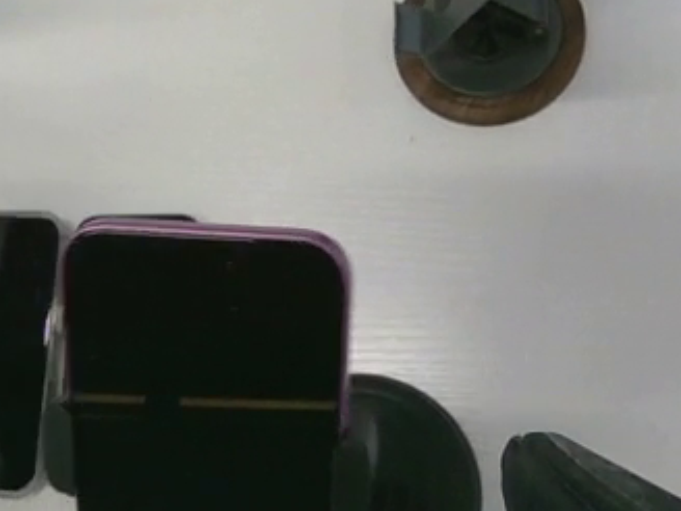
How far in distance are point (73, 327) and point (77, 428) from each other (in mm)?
27

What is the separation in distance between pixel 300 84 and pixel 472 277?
137 millimetres

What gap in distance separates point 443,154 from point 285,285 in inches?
10.46

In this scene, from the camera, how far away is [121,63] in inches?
19.52

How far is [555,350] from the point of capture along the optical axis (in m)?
0.429

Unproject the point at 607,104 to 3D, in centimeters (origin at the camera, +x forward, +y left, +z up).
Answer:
(45.4, -12.8, 7.2)

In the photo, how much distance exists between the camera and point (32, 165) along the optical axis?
489 millimetres

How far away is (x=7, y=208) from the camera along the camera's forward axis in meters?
0.484

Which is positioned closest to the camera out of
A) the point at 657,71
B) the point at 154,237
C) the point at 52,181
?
the point at 154,237

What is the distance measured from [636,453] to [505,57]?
19.9 cm

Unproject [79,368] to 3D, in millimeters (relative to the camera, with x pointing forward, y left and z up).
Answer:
(218, 65, -28)

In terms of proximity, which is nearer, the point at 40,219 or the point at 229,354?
the point at 229,354

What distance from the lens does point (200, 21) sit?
495 mm

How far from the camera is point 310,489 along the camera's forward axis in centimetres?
21.9

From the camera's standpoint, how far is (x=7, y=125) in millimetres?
497

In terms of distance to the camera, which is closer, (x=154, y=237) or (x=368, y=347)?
(x=154, y=237)

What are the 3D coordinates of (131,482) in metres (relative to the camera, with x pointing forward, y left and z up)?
(0.224, 0.054, -0.059)

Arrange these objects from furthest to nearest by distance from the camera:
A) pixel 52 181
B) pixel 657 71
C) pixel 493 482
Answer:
pixel 52 181 > pixel 657 71 > pixel 493 482

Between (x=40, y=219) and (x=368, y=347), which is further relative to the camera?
(x=40, y=219)

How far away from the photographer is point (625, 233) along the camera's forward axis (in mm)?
438

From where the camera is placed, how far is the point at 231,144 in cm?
47.6

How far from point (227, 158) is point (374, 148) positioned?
7.7 cm
